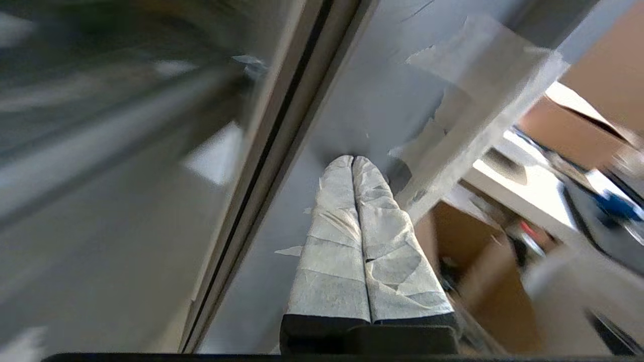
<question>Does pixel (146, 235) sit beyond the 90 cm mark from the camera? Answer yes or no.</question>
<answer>No</answer>
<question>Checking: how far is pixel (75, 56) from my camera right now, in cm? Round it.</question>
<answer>The camera is 36 cm from pixel (75, 56).</answer>
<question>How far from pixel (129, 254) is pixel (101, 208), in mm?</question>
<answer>Best guess: 136 mm.</answer>
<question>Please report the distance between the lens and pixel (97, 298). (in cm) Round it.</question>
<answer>Its depth is about 48 cm.</answer>
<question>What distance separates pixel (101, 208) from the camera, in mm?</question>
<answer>Its depth is about 403 mm.</answer>
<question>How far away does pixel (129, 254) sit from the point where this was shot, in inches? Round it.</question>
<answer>Maybe 20 in.</answer>
